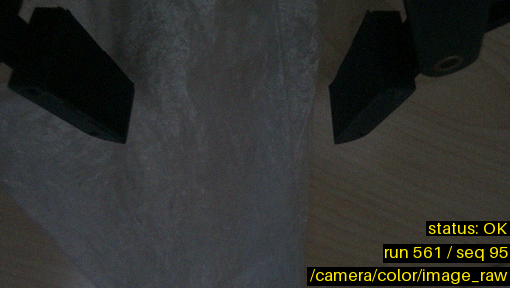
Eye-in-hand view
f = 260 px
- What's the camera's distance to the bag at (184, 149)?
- The depth of the bag at (184, 149) is 0.121 m.
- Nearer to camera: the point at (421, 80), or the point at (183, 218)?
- Checking the point at (421, 80) against the point at (183, 218), the one with less depth is the point at (421, 80).
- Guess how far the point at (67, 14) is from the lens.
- The point at (67, 14) sits 0.068 m from the camera.
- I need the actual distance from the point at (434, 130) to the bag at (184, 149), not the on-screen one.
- As the crow flies, the point at (434, 130) to the bag at (184, 149) is 0.115 m.
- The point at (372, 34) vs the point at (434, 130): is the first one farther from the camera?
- no
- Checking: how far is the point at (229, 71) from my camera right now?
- The distance between the camera and the point at (229, 71) comes out to 0.103 m.
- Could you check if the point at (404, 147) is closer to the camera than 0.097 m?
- no
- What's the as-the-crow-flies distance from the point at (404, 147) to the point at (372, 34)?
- The vector from the point at (404, 147) to the point at (372, 34) has a length of 0.076 m.
